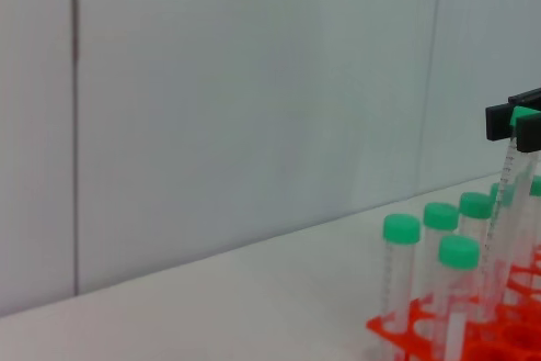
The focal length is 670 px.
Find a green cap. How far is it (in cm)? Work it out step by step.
Location: (460, 250)
Edges: (439, 252), (479, 252)
Size in the image = 479 − 439 = 40 px
Actual size ≈ 2.0 cm
Distance = focal length × actual size / size in the image = 670 × 2.0 / 40 = 33.5 cm
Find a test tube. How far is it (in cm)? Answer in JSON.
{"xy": [401, 228], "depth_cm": 36.7}
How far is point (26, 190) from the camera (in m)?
0.451
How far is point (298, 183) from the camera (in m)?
0.625
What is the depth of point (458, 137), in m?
0.789
